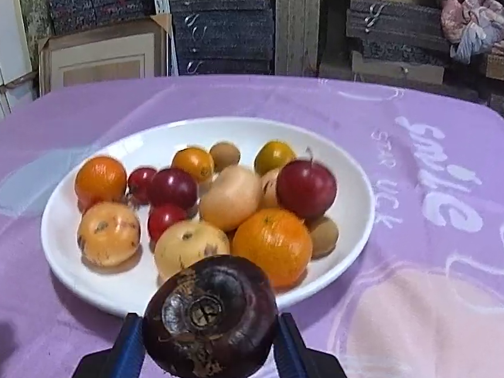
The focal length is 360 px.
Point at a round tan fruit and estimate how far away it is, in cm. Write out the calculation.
Pixel: (185, 243)
Edges: (154, 258), (220, 231)
Size in pixels = sqrt((220 - 154)^2 + (258 - 231)^2) = 71 px
Actual size: about 4.3 cm
Distance from the camera = focal length * actual size / size in pixels = 360 * 4.3 / 71 = 21.8 cm
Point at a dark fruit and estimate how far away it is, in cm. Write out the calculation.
Pixel: (208, 328)
Edges: (144, 319), (276, 319)
Size in pixels = 276 - 144 = 132 px
Actual size: about 4.3 cm
Distance from the camera = focal length * actual size / size in pixels = 360 * 4.3 / 132 = 11.7 cm
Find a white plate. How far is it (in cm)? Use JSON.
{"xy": [126, 291], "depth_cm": 23.3}
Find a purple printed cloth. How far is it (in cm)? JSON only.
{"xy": [482, 293], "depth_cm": 20.4}
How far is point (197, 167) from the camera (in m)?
0.294
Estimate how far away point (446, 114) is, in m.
0.454
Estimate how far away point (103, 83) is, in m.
0.711
